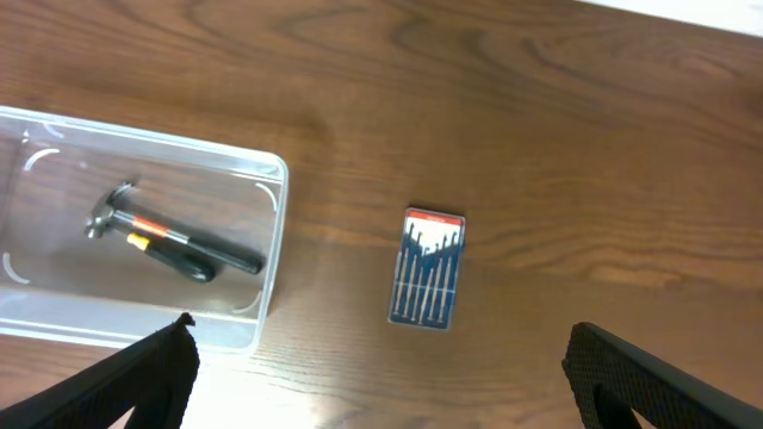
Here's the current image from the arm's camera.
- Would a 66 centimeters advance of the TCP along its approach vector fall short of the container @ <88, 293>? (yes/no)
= No.
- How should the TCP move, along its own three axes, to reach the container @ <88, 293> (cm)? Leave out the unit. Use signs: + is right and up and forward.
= [-31.3, -17.9, 26.5]
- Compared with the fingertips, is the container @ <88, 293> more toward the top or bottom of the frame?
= Top.
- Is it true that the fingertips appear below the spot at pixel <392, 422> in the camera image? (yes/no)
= No.
